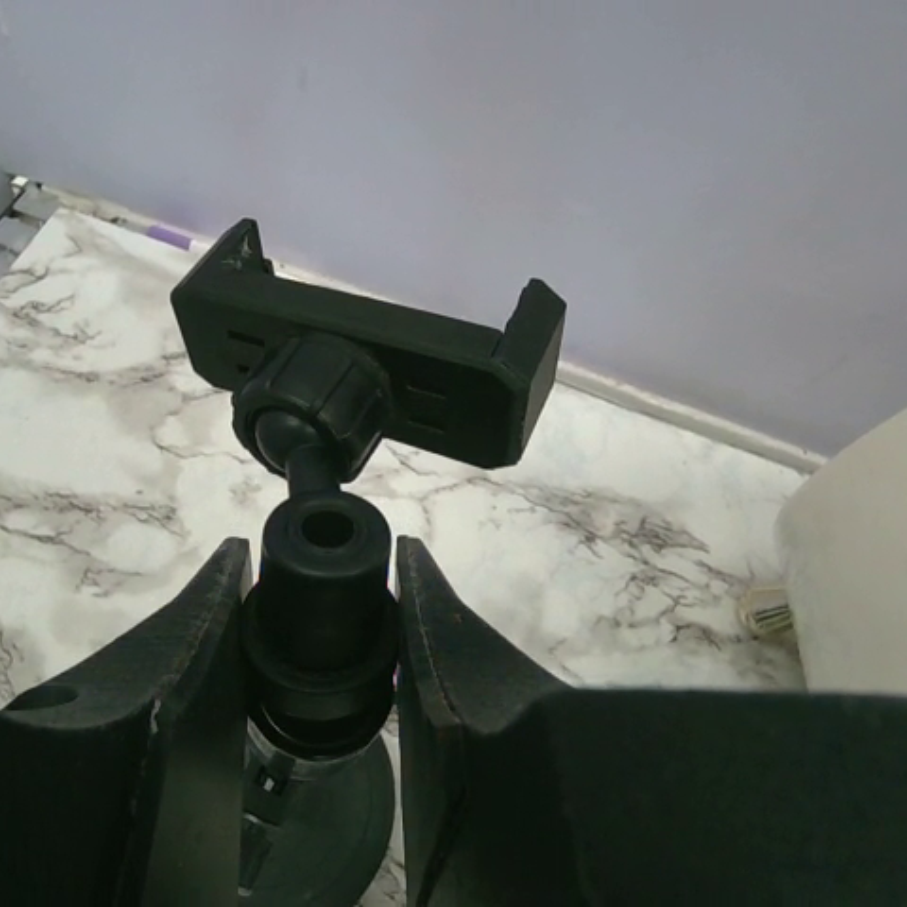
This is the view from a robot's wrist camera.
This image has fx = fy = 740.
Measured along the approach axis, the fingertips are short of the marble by six inches.
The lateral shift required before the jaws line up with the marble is six inches to the left.
